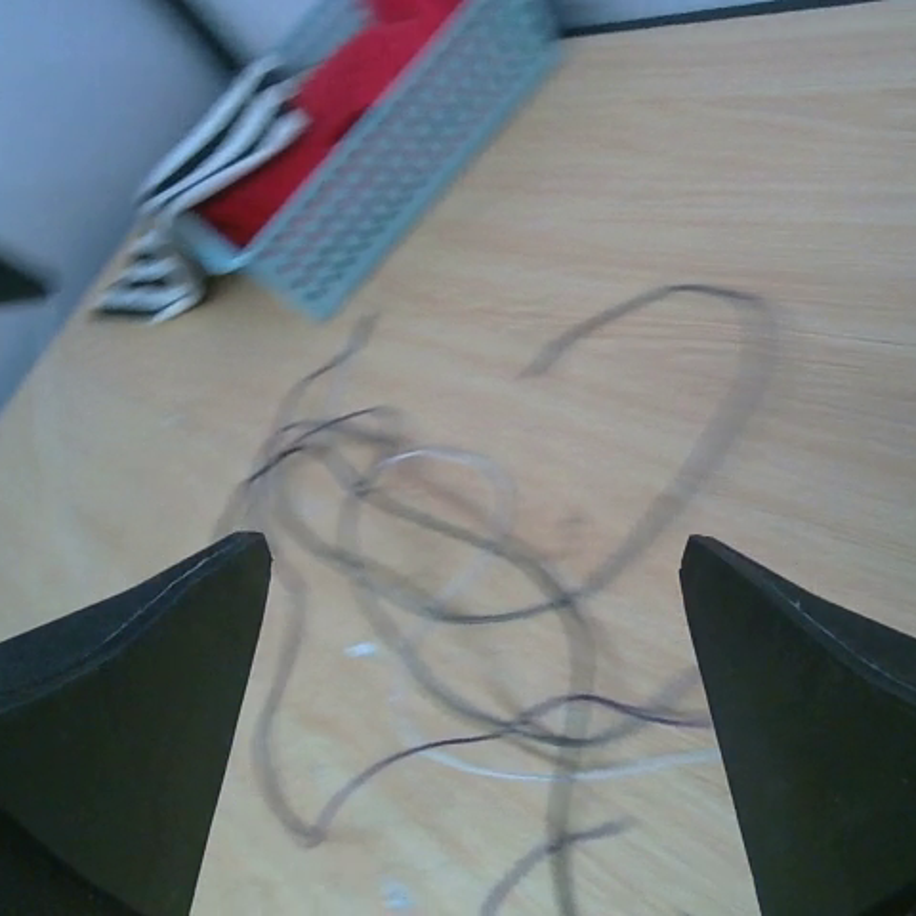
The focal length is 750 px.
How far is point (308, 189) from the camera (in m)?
0.478
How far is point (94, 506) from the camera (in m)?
0.585
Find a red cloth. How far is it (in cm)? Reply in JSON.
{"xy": [350, 81], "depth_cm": 57.0}
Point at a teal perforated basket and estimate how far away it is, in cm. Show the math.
Location: (495, 52)
Edges: (247, 273), (556, 39)
Size in pixels = √((556 - 247)² + (273 - 39)²) = 388 px
Real size ≈ 27.7 cm
Distance from the camera = focal length · real size / size in pixels = 750 · 27.7 / 388 = 53.5 cm
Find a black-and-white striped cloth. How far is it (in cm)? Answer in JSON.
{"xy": [252, 123], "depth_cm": 57.7}
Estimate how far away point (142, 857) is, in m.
0.095
